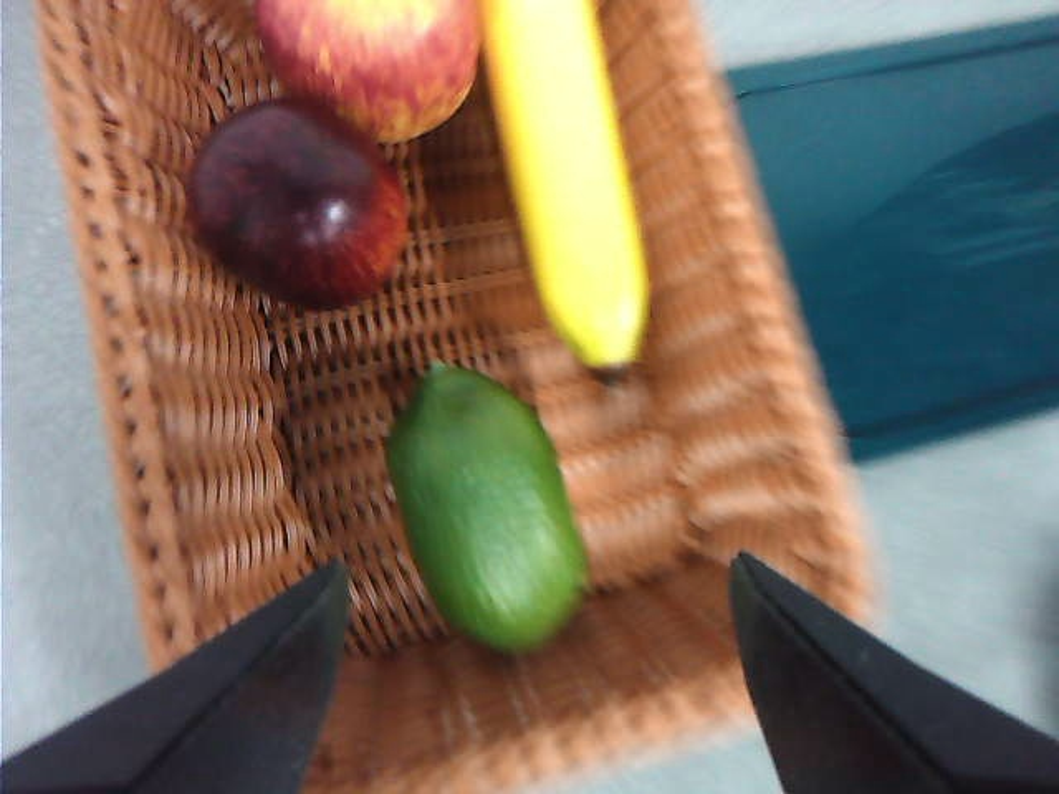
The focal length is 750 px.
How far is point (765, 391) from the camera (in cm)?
23.1
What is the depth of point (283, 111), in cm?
21.7
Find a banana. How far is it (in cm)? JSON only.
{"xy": [568, 184], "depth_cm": 24.4}
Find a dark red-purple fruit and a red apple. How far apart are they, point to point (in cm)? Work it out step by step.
Dark red-purple fruit: at (297, 202), depth ≈ 21.3 cm
Red apple: at (371, 53), depth ≈ 22.3 cm
Gap in the image plane ≈ 5.0 cm
Depth gap = 22.3 − 21.3 = 1.0 cm
Straight-line distance = √(gap in the image plane² + depth gap²) = √(5.0² + 1.0²) = 5.1 cm
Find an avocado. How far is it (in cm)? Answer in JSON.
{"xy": [487, 507], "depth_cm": 20.9}
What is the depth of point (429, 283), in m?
0.27
